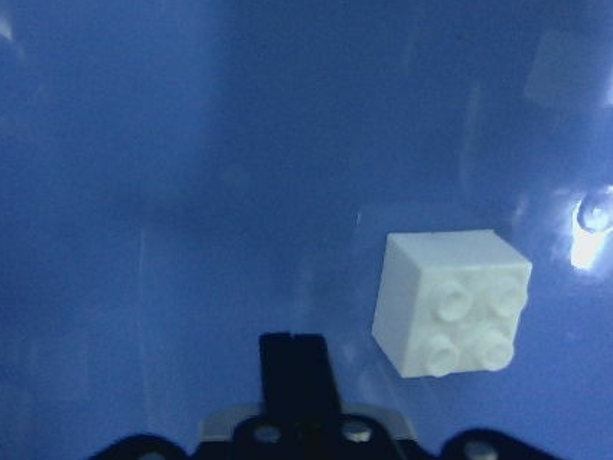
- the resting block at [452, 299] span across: 1.5 in
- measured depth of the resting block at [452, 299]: 6.6 in
